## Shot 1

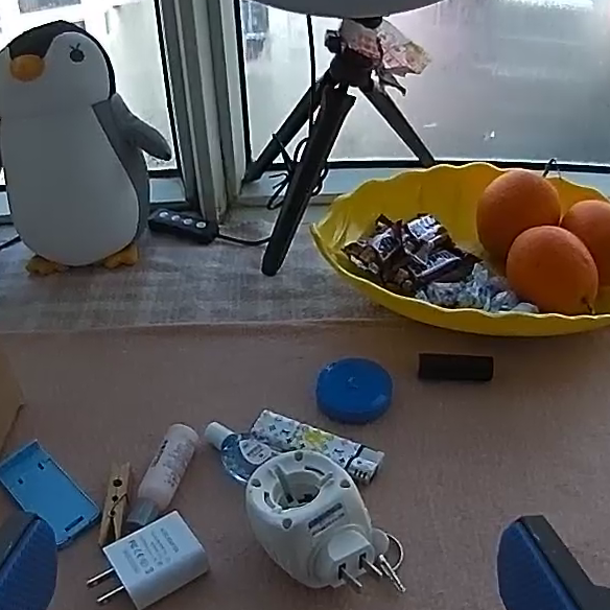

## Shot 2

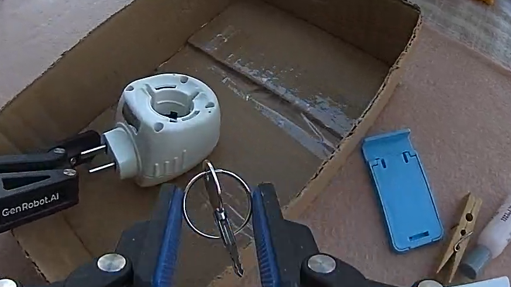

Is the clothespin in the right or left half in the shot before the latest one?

left

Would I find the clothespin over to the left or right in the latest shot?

right

